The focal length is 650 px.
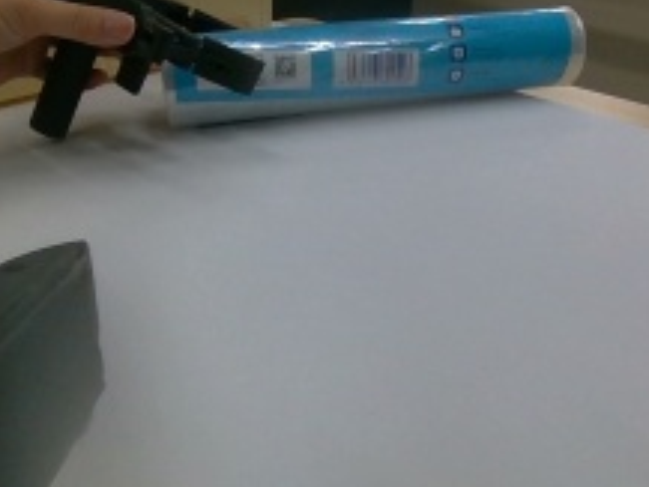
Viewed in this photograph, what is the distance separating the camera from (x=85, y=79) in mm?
394

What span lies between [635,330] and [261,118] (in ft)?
0.936

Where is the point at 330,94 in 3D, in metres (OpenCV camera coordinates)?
(0.004, -0.100, 0.432)

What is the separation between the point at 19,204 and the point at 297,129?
0.570 ft

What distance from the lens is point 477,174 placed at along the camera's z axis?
37.0cm

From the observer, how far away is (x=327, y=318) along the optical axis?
10.45 inches

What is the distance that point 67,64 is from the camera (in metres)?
0.385

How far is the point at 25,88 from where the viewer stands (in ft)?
1.585

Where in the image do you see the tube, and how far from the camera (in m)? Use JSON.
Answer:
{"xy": [384, 58], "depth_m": 0.432}

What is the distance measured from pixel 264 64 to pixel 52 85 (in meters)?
0.128

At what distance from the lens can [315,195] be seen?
354 mm

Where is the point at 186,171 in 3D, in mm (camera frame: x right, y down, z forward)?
(-80, -42, 382)

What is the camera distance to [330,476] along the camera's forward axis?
20.1 cm

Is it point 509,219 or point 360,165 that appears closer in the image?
point 509,219

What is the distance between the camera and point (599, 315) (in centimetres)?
26.1

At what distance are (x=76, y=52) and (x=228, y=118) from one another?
10.0 centimetres

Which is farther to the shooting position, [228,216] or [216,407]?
[228,216]

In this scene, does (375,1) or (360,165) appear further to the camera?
(375,1)
